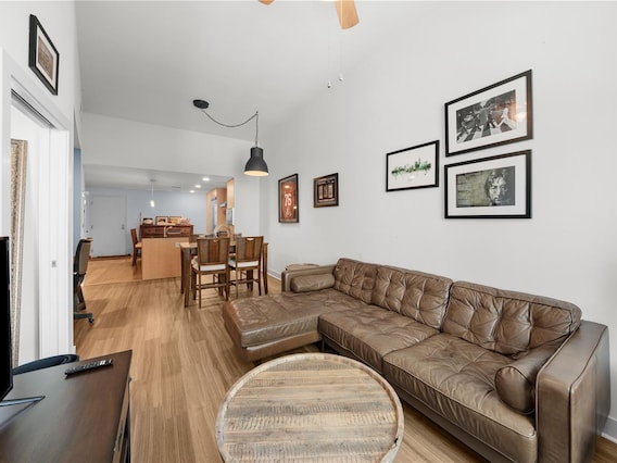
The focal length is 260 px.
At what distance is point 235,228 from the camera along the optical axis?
568 centimetres

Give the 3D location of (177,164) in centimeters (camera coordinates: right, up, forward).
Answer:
(-241, 124, 498)

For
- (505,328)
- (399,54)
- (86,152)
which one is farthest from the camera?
(86,152)

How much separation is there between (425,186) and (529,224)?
2.75 ft

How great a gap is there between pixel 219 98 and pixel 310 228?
2.31m

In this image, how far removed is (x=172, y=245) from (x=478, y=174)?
17.4 feet

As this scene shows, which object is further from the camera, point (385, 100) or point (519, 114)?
point (385, 100)

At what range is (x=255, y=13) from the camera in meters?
2.34

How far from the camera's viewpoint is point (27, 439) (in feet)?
2.40

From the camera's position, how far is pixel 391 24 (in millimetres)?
2435

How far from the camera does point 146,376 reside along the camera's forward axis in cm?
206

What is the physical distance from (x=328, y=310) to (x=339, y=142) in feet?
7.08

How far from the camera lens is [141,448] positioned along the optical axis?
1420 mm

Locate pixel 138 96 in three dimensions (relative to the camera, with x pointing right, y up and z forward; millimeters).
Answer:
(-2370, 1900, 3791)

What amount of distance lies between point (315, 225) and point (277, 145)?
1.96 metres

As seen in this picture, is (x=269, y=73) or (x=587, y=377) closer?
(x=587, y=377)

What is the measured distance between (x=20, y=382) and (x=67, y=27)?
8.19 ft

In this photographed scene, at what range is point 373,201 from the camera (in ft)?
9.49

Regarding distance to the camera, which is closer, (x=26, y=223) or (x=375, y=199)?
(x=26, y=223)

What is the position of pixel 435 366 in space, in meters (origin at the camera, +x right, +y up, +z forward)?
(0.70, -0.74, 1.40)

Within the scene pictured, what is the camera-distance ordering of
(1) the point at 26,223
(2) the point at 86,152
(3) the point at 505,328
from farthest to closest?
(2) the point at 86,152 → (1) the point at 26,223 → (3) the point at 505,328

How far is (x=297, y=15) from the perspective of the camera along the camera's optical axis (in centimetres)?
236

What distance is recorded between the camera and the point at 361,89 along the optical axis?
3.01 metres
